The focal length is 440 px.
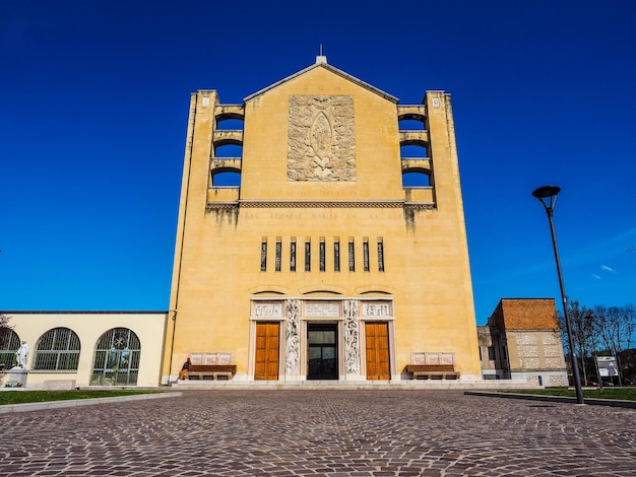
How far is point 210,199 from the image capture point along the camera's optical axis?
101ft

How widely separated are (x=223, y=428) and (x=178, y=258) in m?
23.7

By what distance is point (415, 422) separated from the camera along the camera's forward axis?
7430mm

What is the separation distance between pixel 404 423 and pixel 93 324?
2588cm

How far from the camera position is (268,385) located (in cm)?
2309

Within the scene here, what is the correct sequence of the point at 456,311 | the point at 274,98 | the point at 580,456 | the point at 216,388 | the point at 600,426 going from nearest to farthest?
the point at 580,456 → the point at 600,426 → the point at 216,388 → the point at 456,311 → the point at 274,98

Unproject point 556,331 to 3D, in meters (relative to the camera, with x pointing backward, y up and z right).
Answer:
(-44.69, -9.42, 24.15)

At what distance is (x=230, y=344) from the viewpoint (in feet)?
89.5

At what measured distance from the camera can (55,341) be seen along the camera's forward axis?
90.7 feet

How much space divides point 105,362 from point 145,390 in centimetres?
912

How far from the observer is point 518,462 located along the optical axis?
416 centimetres

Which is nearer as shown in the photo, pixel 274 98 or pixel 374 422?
pixel 374 422

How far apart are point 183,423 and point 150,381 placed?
22.2 metres

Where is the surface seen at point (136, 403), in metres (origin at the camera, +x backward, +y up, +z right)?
(-12.38, -4.64, -5.09)

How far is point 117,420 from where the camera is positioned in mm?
7789

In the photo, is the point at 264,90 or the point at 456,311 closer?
the point at 456,311

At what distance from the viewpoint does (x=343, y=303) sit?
28.0 m

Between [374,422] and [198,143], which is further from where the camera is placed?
[198,143]

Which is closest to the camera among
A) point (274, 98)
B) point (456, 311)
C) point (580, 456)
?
point (580, 456)

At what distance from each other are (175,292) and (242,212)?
6.84 metres

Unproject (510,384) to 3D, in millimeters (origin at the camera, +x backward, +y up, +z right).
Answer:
(-23469, -7763, 10251)

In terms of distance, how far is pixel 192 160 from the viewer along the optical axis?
31.3m

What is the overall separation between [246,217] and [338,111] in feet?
36.0
